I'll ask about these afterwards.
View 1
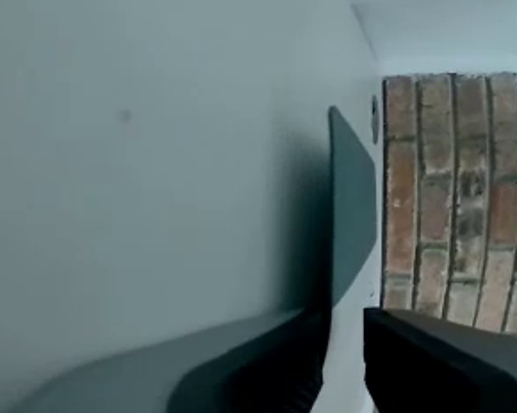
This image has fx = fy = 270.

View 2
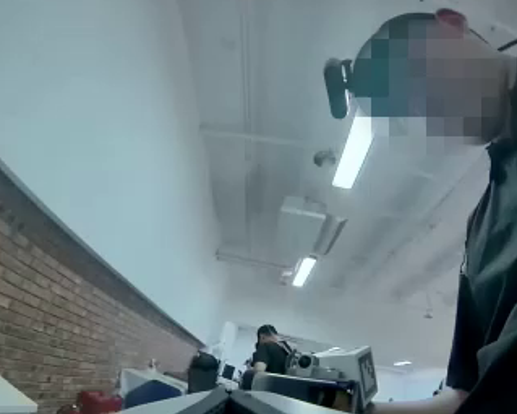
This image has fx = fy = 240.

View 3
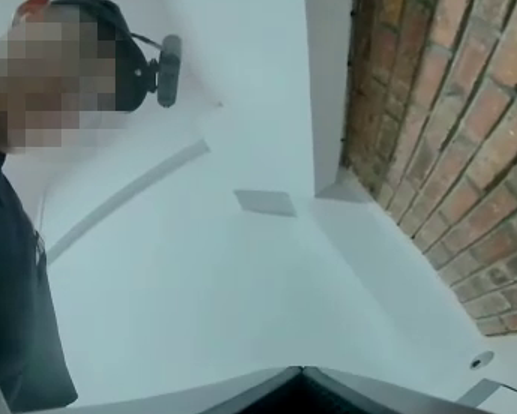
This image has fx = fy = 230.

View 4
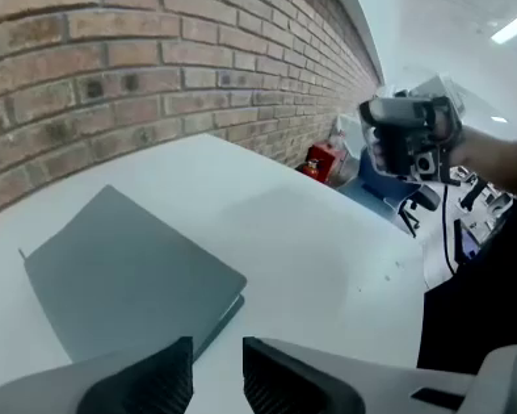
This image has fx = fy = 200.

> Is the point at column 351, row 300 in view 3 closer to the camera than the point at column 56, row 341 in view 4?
No
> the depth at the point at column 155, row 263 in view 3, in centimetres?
99.4 cm
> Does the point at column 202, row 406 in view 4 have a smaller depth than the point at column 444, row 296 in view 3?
Yes
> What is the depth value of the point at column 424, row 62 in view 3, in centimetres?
31.0 cm
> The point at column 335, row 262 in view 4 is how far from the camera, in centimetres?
25.7 cm
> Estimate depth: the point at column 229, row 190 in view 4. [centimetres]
34.1 cm
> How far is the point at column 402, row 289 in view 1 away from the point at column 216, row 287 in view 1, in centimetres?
44.8 cm
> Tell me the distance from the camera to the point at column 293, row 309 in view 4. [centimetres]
18.8 cm
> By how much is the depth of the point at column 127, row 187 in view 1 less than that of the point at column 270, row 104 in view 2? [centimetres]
220.3 cm
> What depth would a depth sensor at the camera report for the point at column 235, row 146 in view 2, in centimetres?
269.4 cm
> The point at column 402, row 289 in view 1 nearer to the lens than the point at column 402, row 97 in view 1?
No
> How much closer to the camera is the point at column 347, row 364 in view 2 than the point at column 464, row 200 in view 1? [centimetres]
11.3 cm
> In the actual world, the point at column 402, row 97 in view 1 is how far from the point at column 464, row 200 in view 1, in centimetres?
20.3 cm
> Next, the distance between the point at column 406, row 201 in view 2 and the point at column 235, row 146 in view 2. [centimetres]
204.7 cm
